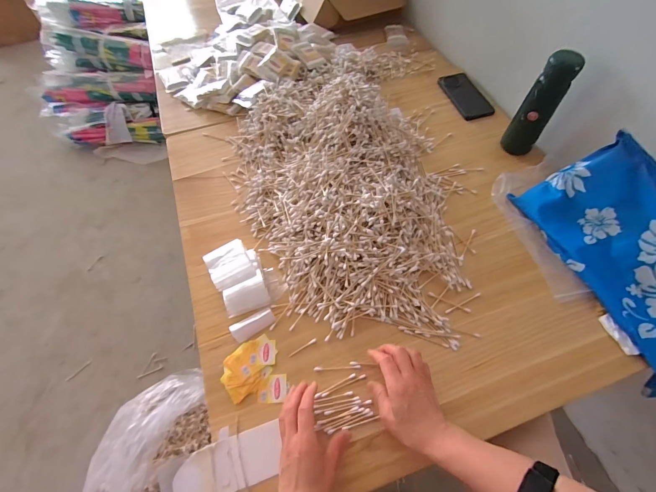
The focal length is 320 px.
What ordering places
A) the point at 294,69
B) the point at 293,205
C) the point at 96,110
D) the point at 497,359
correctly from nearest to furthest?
the point at 497,359
the point at 293,205
the point at 294,69
the point at 96,110

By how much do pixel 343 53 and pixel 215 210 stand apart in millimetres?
486

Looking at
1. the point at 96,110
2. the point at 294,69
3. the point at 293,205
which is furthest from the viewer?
the point at 96,110

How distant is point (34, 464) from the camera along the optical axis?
84.6 centimetres

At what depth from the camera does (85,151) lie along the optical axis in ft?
4.57

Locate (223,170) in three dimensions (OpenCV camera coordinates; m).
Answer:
(-0.214, -0.155, 0.650)

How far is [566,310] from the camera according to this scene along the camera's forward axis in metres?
0.47

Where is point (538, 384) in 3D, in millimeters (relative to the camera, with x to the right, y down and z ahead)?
(294, 193, 441)

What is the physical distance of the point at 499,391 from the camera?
44.0 cm

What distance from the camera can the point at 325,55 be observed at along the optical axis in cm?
73.7

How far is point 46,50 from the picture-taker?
4.458ft

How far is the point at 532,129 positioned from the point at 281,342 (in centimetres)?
58.2

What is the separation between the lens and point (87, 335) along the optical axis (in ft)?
3.22

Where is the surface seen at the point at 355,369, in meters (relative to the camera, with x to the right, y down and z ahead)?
(0.040, 0.178, 0.459)

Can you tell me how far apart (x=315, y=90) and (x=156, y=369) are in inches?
34.33

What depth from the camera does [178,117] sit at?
28.96 inches

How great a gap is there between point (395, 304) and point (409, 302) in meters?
0.02

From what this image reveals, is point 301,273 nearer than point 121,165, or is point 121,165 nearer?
point 301,273

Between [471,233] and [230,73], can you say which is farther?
[230,73]

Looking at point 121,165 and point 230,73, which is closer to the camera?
point 230,73

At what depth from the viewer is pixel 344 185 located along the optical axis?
555mm

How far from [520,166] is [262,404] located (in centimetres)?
61.8

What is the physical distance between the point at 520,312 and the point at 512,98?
0.48 m
